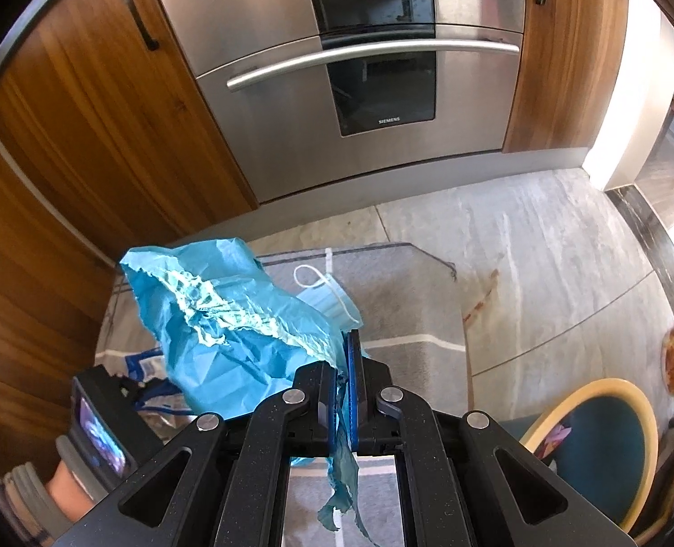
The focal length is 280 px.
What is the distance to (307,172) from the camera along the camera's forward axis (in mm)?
525

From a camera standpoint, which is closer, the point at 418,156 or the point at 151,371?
the point at 151,371

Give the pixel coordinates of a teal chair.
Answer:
(604,443)

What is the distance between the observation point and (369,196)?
62.2cm

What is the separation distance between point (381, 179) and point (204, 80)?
41.5 centimetres

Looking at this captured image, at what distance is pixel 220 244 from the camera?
0.482 ft

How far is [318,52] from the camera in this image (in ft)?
0.97

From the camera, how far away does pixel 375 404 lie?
0.253 ft

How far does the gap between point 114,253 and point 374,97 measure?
70.5cm

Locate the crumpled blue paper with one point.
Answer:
(234, 331)

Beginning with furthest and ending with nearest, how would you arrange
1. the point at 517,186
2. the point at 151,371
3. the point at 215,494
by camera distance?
the point at 517,186
the point at 151,371
the point at 215,494

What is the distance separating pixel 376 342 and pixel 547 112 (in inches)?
26.38

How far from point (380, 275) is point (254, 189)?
14.24 inches

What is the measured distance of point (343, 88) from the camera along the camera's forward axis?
0.38 metres

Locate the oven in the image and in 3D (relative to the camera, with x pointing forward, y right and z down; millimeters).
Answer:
[365,89], at (385, 46, -306)

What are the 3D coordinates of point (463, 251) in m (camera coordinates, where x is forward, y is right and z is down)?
(0.549, 0.270, -0.048)

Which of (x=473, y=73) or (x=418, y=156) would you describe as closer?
(x=473, y=73)

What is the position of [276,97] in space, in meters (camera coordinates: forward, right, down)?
(0.371, -0.099, -0.281)

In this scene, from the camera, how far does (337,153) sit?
49.8 cm

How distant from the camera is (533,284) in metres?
0.48
